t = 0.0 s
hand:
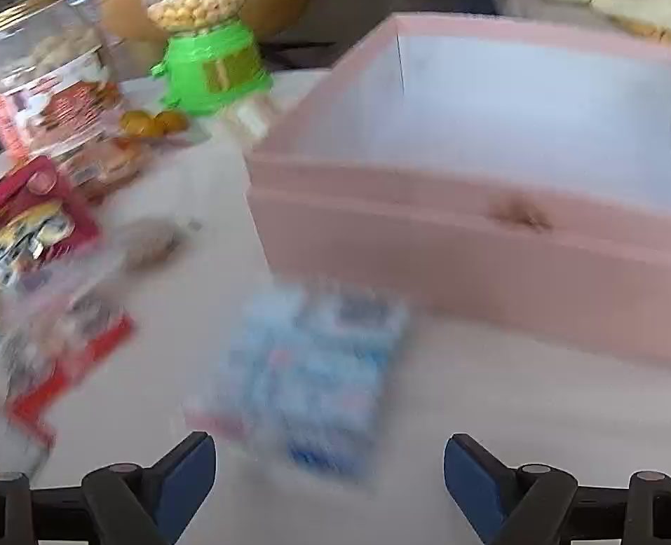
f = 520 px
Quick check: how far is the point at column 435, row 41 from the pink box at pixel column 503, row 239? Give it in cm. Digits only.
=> 21.2
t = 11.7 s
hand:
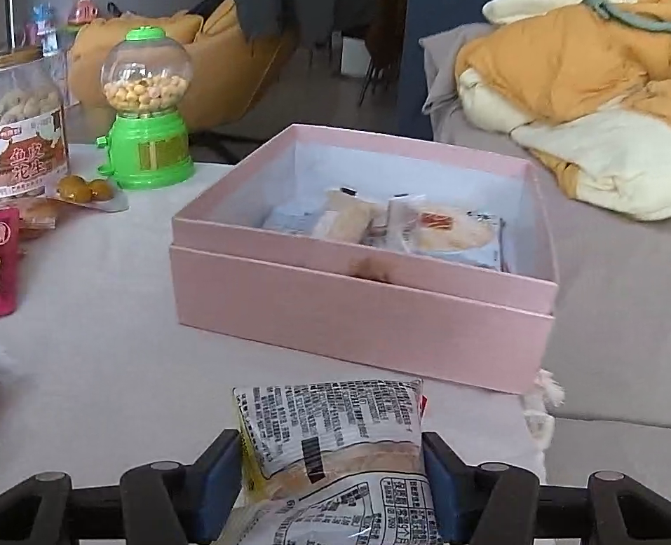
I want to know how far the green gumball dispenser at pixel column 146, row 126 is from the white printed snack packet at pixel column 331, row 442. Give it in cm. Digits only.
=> 40.4
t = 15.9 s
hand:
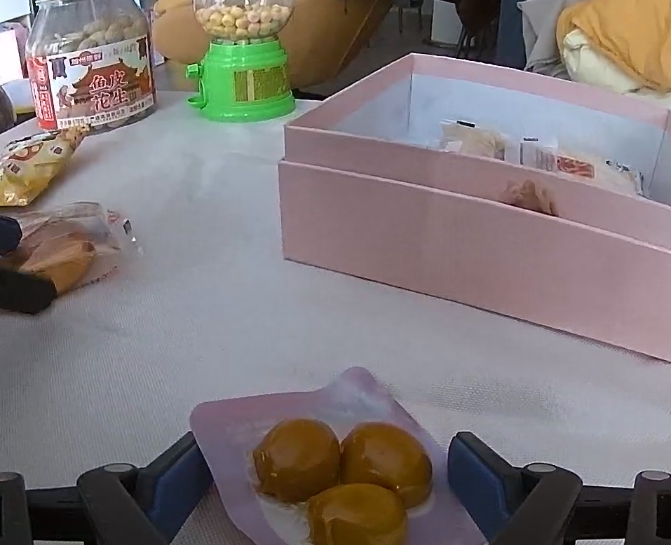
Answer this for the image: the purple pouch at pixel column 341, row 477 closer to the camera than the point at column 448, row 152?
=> yes
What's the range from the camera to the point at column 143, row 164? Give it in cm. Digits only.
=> 35.1
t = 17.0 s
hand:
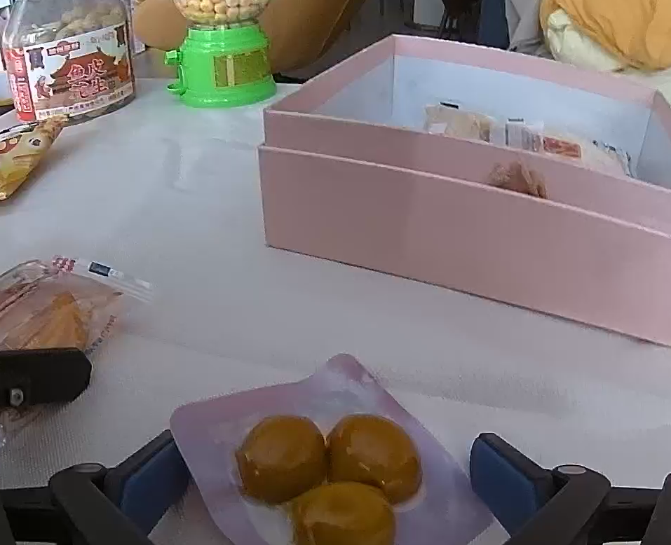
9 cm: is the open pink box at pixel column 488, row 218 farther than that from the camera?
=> yes
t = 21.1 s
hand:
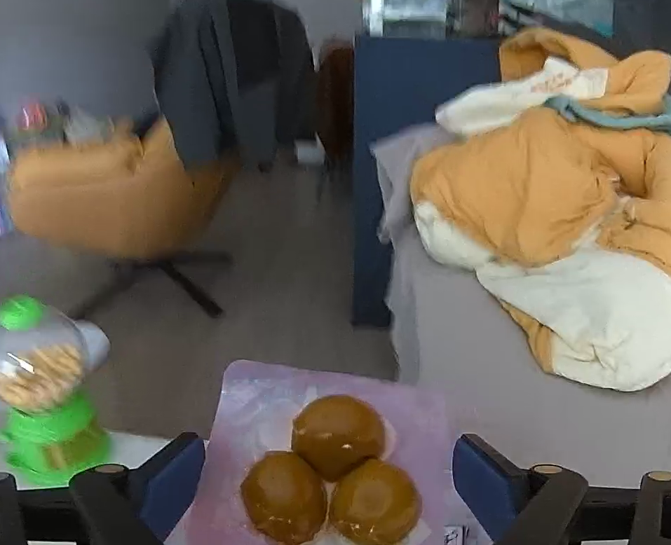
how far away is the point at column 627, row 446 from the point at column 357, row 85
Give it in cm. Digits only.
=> 115.5
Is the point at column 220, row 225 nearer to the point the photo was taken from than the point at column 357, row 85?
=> no
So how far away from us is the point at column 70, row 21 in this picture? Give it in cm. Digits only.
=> 304.1
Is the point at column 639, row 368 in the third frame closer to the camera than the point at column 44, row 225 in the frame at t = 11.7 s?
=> yes
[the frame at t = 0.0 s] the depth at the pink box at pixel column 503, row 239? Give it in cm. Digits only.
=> 17.7
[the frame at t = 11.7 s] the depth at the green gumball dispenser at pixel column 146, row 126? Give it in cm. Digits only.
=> 44.5
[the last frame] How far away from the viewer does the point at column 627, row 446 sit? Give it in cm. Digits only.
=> 50.1
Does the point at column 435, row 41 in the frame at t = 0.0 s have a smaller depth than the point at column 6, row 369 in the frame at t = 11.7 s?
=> no
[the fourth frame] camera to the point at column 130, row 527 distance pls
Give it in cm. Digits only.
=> 6.7
